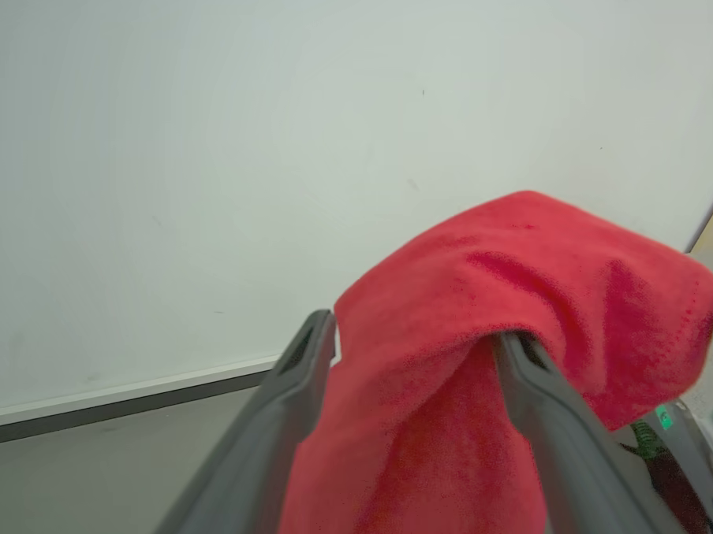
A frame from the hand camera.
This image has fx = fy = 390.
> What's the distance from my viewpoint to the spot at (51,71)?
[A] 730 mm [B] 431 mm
B
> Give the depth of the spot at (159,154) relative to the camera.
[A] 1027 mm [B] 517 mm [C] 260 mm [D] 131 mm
B
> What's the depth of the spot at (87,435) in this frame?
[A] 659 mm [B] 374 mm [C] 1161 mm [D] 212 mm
A
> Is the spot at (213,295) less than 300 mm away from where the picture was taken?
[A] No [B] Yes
A
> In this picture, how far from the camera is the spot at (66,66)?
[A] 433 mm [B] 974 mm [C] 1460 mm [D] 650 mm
A
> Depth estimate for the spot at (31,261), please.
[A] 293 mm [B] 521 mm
B
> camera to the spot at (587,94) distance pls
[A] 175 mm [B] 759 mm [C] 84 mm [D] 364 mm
B
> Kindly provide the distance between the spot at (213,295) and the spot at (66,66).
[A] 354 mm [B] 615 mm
A
